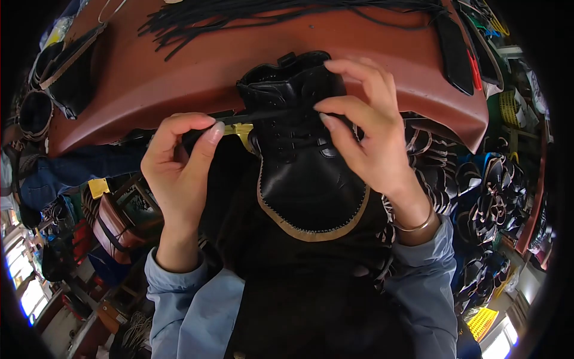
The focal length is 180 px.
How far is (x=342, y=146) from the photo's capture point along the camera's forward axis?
0.150 m

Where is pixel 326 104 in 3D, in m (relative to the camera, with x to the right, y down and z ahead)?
(0.042, -0.073, 0.141)

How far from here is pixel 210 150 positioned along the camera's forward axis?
14.4 centimetres

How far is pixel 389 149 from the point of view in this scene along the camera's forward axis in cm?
12.3

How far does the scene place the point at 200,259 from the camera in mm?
259

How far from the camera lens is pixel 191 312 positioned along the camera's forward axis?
15.9 centimetres

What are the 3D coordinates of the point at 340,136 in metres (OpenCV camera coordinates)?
(0.055, -0.046, 0.148)

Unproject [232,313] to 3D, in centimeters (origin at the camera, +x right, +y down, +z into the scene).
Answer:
(-5.1, 13.8, 16.6)

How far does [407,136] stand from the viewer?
57.2cm

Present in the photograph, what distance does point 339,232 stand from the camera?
0.850 ft

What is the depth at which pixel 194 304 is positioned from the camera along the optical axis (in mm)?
169

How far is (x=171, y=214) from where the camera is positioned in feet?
0.457

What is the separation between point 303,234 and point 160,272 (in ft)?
0.728
